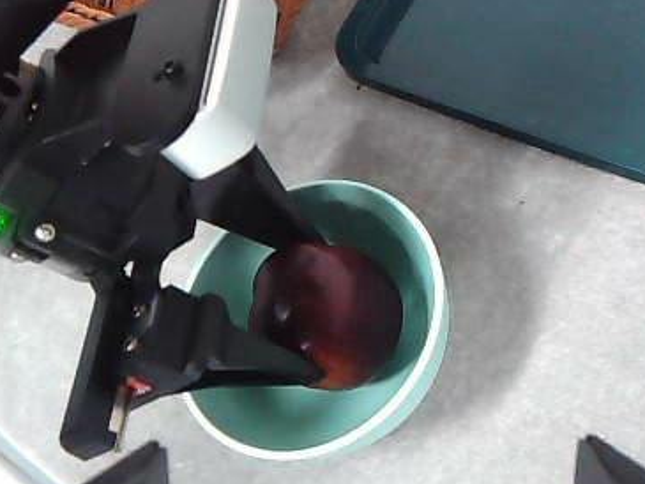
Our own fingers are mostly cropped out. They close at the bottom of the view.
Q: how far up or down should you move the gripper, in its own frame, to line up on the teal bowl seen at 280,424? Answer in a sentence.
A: Shift 105 millimetres down.
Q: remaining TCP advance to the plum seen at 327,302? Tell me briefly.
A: 171 millimetres more.
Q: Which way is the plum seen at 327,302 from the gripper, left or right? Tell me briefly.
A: Left, judging by the image.
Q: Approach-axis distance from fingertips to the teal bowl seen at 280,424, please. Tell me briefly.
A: 180 millimetres ahead.
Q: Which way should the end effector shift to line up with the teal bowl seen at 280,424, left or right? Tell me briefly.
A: Easy: left.
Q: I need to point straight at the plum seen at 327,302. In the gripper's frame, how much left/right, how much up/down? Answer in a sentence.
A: Go 17 millimetres left and 47 millimetres down.
